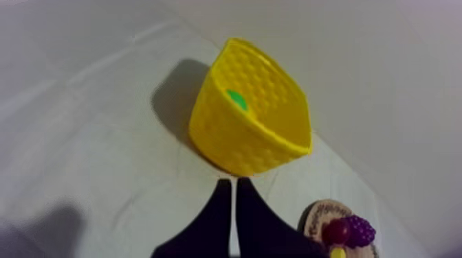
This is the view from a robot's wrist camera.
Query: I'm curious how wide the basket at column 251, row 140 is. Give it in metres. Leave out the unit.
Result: 0.175
